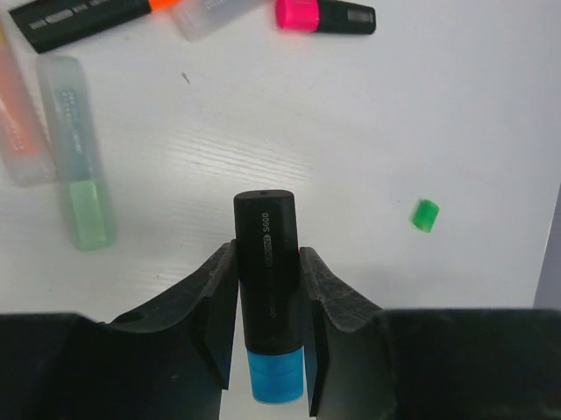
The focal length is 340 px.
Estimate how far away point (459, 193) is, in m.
0.440
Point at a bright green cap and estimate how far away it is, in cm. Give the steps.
Position in the image: (427, 210)
Opposite edges: (419, 228), (431, 201)
Size in pixels = √((431 - 419)² + (228 - 201)²) = 30 px
Actual size ≈ 3.4 cm
Depth = focal length · actual size / size in pixels = 340 · 3.4 / 30 = 38.5 cm
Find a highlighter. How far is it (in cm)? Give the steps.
Position in the image: (86, 209)
Opposite edges: (58, 57), (94, 250)
Size in pixels = √((94 - 58)² + (250 - 57)²) = 196 px
Actual size ≈ 11.6 cm
Depth = focal length · actual size / size in pixels = 340 · 11.6 / 196 = 20.1 cm
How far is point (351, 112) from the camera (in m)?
0.329
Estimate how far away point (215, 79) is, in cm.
25.6
